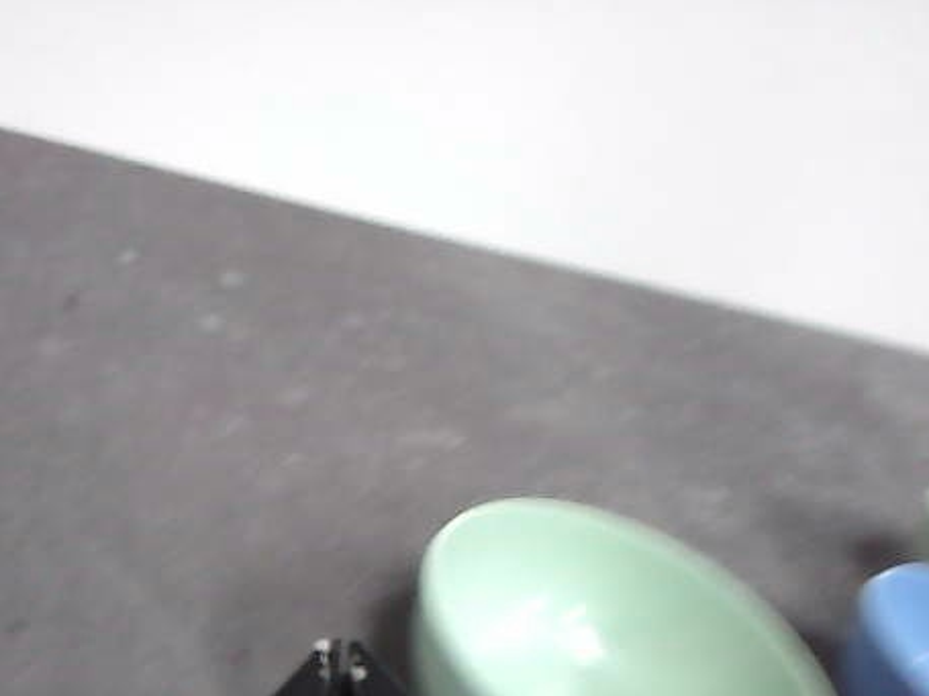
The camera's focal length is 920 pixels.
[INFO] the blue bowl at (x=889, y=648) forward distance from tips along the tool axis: 0.192 m.
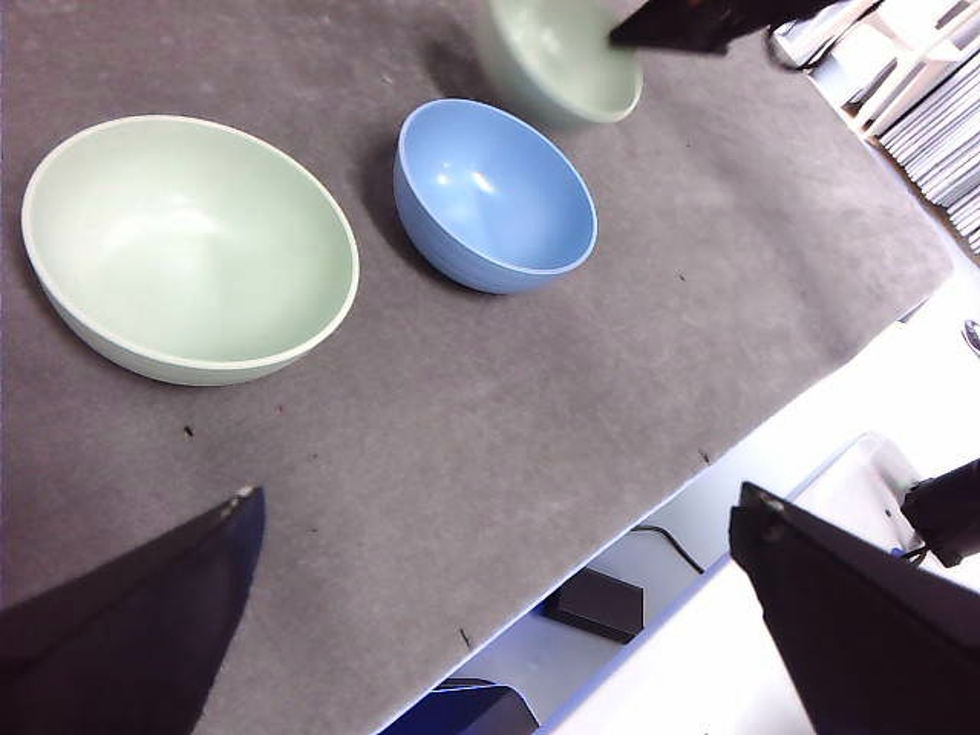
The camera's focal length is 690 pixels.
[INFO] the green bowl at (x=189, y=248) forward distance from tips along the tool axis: 0.239 m.
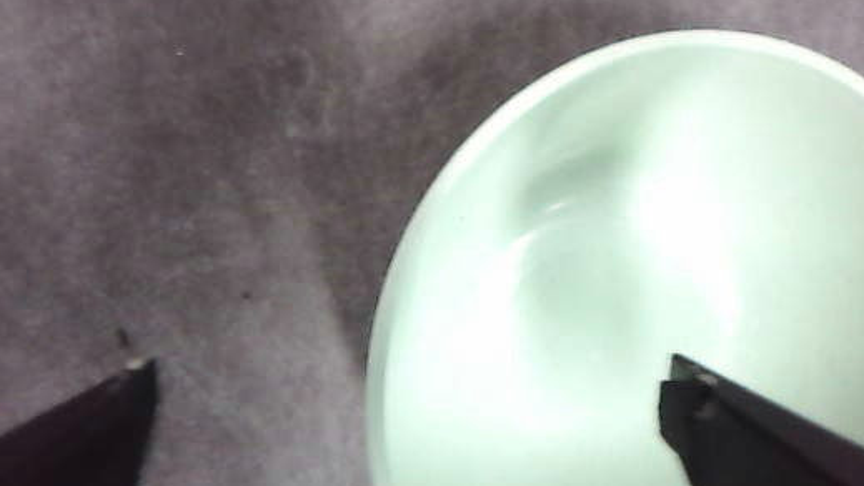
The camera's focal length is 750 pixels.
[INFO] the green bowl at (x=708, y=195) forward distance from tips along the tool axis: 0.068 m.
